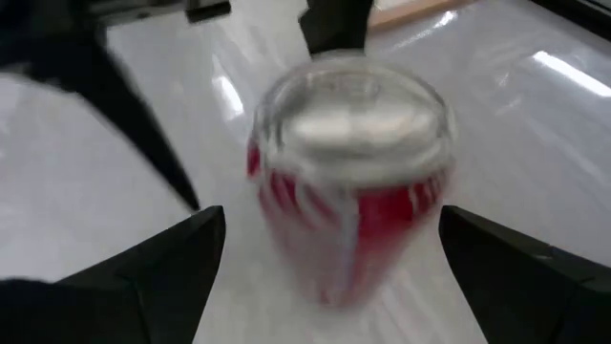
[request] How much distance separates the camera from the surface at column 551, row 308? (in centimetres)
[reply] Approximately 6.5 cm
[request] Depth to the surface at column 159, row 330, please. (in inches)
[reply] Approximately 2.7 in
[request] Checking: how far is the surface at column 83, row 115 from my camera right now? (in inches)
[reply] Approximately 10.9 in
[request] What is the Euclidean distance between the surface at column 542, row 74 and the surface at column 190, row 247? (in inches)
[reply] Approximately 13.4 in
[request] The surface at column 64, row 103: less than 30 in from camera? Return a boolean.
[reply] True
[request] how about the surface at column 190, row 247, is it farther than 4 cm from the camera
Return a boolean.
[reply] True
